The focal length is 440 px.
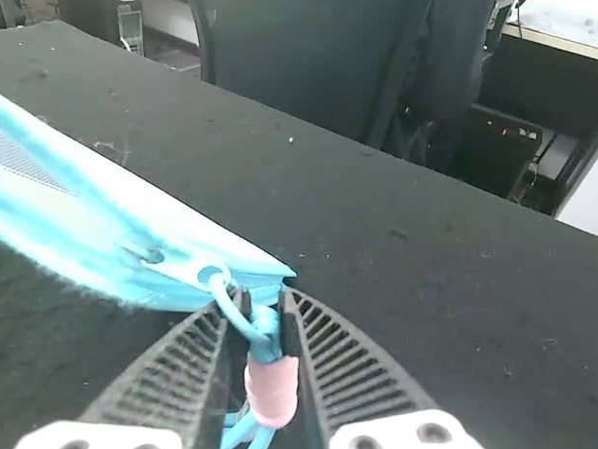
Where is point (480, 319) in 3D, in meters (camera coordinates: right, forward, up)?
(0.120, 0.293, -0.063)

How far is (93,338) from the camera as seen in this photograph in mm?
249

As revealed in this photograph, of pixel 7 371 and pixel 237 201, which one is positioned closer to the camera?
pixel 7 371

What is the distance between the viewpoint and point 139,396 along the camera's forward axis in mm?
86

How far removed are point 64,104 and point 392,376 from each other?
18.08 inches

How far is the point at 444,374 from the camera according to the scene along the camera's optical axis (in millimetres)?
261

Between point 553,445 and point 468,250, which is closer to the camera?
point 553,445

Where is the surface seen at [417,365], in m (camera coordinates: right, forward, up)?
(0.070, 0.263, -0.084)

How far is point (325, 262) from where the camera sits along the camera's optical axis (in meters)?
0.32

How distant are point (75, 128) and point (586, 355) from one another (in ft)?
1.47

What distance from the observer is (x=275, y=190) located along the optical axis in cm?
37.2

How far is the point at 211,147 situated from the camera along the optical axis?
41.1 centimetres

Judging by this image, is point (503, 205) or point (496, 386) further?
point (503, 205)

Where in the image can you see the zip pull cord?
(263,335)

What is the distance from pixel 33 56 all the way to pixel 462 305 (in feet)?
1.76

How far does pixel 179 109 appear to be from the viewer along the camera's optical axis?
0.46m

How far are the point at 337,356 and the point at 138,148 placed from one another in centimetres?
34.9

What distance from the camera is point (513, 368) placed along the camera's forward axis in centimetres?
26.9
